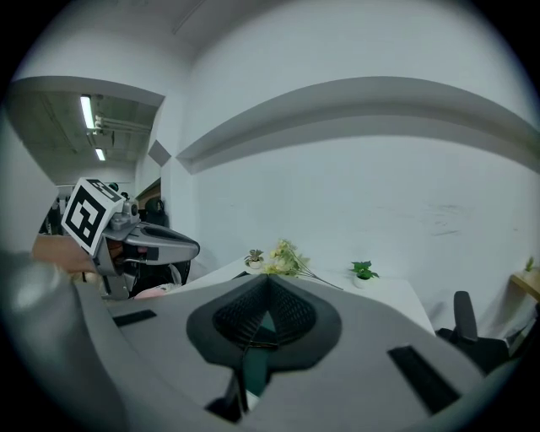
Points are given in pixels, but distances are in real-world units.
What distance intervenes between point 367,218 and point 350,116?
16.05 inches

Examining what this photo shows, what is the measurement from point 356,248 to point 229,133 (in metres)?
0.861

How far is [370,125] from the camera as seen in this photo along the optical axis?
357 mm

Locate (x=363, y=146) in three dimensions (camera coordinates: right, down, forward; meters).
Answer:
(0.347, -0.253, 0.388)

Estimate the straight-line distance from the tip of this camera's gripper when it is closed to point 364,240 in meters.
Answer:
0.485

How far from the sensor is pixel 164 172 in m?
0.990

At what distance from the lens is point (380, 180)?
37.2cm

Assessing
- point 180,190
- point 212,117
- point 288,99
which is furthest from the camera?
point 180,190

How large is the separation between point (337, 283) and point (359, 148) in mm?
516

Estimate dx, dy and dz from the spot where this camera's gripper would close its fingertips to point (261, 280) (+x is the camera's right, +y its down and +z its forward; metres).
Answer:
(-0.001, 0.001, -0.011)

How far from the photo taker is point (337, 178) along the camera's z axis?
0.455m

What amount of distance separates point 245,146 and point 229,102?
0.820ft

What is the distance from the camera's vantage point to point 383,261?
0.385m

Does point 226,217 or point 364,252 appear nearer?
point 364,252

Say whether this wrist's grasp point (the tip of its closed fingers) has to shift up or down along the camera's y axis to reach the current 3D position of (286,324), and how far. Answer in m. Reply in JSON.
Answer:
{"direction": "down", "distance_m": 0.027}

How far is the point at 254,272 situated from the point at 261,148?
60.4cm

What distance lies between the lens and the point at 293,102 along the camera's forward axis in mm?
416

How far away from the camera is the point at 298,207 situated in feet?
1.810

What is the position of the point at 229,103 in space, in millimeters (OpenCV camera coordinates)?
(-209, -557, 512)

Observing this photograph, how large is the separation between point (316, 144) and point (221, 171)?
0.608 metres

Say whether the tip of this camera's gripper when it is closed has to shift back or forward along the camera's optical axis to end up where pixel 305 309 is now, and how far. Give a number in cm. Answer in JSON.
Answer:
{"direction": "back", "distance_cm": 4.3}

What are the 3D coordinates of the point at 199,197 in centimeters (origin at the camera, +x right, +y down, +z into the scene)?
(-59.0, -13.4, 96.8)

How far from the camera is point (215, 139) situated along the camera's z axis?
0.706 meters

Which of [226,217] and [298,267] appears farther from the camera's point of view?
[226,217]

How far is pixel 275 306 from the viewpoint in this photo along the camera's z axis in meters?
0.089

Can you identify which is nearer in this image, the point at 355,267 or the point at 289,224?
the point at 355,267

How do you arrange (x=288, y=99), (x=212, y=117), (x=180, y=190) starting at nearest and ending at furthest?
(x=288, y=99) < (x=212, y=117) < (x=180, y=190)
